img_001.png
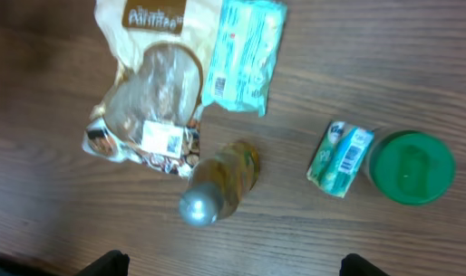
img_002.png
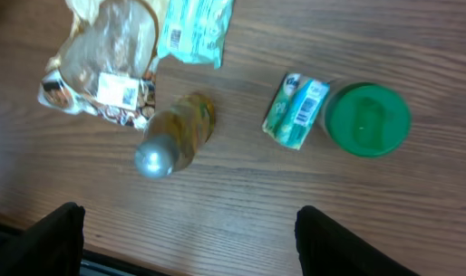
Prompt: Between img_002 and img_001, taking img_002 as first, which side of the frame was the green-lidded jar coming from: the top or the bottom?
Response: the top

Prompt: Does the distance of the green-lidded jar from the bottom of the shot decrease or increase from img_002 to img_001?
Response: decrease

